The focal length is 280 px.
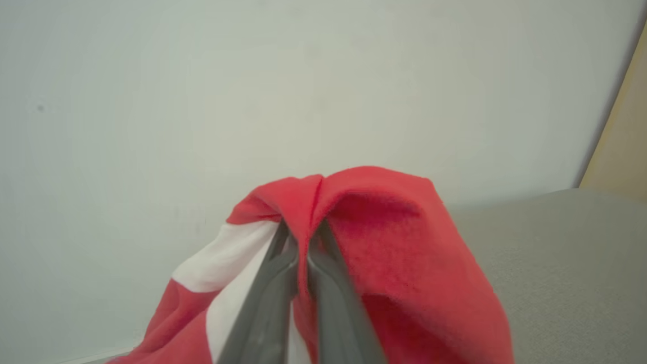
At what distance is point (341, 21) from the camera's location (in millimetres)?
473

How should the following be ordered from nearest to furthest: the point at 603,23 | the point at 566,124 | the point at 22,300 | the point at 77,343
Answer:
the point at 22,300, the point at 77,343, the point at 603,23, the point at 566,124

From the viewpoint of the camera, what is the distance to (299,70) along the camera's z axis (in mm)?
482

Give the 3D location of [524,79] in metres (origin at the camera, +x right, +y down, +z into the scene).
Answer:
(0.452, -0.232, 0.644)

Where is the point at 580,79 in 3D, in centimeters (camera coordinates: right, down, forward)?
(64.4, -25.7, 70.3)

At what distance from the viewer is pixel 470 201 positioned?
0.744m

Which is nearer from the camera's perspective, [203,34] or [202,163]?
[203,34]

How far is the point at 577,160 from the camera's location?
0.826 meters

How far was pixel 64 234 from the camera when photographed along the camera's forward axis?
44.7 centimetres

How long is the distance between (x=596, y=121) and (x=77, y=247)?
1301 millimetres

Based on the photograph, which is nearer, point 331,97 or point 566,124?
point 331,97

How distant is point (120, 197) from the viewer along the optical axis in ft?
1.507

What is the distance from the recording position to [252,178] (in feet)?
1.726

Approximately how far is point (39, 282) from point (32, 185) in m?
0.208

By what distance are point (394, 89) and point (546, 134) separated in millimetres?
493

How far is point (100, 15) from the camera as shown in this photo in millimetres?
368

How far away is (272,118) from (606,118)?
0.954 metres

